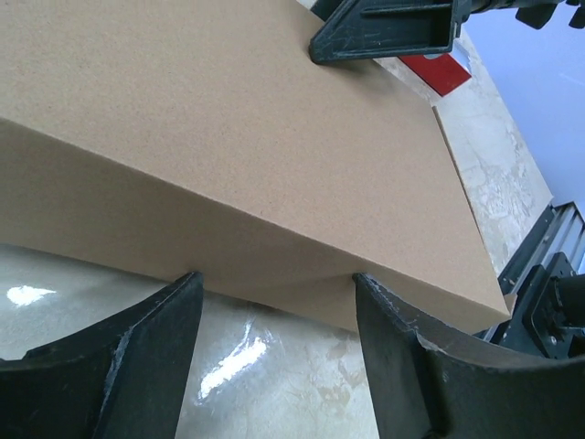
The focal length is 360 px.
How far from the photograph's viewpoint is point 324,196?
0.144 metres

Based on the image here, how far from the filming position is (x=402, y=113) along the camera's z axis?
0.243 m

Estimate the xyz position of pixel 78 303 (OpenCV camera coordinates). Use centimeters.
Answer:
(-9.6, 3.5, 15.4)

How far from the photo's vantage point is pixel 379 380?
0.107 m

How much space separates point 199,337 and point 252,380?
0.125 ft

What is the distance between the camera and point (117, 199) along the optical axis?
0.105 m

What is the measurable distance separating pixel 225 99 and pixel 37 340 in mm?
122

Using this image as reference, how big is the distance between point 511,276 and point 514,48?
1.433 ft

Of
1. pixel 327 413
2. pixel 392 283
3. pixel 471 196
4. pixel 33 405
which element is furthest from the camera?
pixel 471 196

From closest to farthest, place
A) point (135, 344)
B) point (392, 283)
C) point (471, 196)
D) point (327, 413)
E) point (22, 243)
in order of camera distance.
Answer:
point (135, 344), point (22, 243), point (392, 283), point (327, 413), point (471, 196)

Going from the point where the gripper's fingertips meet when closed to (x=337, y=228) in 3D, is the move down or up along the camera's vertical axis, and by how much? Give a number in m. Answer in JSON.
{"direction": "up", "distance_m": 0.022}

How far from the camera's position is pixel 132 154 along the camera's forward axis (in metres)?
0.097

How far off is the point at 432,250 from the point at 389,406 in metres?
0.097

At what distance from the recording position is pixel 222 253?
13.3 centimetres

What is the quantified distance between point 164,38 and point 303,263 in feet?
0.328

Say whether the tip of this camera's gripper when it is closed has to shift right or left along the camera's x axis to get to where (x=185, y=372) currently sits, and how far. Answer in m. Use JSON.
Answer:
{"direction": "left", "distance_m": 0.031}

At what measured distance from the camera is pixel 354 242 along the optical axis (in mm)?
142

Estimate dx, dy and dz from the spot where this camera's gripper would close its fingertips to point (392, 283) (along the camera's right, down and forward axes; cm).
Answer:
(4.9, 0.2, 0.8)

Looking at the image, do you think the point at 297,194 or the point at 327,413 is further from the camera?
the point at 327,413

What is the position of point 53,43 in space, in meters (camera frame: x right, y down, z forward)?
(-0.070, -0.051, 0.100)

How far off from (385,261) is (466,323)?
0.286ft

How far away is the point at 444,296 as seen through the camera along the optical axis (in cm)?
17.0

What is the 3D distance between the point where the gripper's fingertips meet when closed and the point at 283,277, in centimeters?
0.3

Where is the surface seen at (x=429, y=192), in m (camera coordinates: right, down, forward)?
(0.076, -0.017, 0.206)

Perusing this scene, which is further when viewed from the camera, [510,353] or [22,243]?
[22,243]

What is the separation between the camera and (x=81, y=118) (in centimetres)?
9.3

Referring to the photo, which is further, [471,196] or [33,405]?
[471,196]
